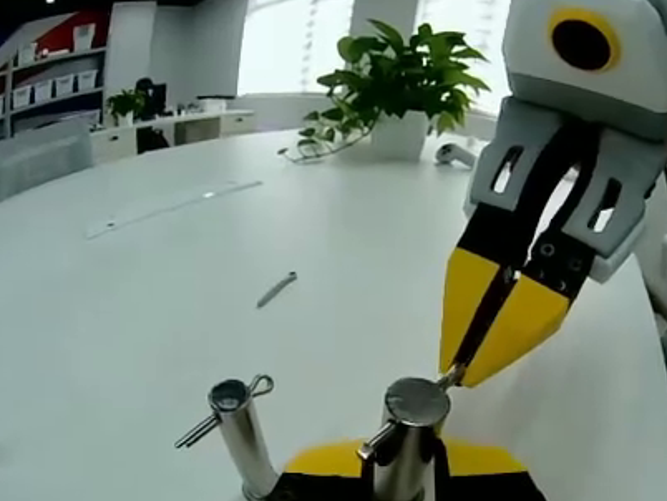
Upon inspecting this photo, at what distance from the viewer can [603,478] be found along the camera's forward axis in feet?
0.355

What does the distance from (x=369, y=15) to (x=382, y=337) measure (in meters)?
3.050

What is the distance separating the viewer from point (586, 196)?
0.110 meters

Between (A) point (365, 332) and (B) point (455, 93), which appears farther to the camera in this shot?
(B) point (455, 93)

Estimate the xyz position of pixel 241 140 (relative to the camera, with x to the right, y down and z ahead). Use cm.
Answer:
(-29.9, -34.9, 105.3)

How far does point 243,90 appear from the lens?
145.81 inches

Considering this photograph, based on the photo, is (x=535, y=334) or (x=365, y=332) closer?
(x=535, y=334)

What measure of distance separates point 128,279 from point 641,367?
431 mm

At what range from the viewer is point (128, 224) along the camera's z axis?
394 mm

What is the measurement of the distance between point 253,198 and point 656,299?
1.399 meters

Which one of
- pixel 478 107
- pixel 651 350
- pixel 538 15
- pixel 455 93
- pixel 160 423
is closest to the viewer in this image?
pixel 538 15

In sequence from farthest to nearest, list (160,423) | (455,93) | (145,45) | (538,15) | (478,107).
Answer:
(145,45) > (478,107) > (455,93) > (160,423) > (538,15)

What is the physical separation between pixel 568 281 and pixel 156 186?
0.611 metres

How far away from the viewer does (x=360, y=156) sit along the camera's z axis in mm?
823

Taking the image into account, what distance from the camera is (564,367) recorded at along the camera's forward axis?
0.619ft

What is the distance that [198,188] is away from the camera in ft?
1.754

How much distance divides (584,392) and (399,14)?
2.949 m

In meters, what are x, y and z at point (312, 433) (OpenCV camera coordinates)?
(-0.013, 0.086, 0.151)

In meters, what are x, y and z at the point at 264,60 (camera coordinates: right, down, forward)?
(-0.825, -2.070, 3.407)

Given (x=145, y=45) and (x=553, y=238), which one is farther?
(x=145, y=45)

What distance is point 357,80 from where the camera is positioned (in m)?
0.731

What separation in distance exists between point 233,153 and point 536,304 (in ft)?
2.703

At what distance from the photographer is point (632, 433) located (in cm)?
12.9
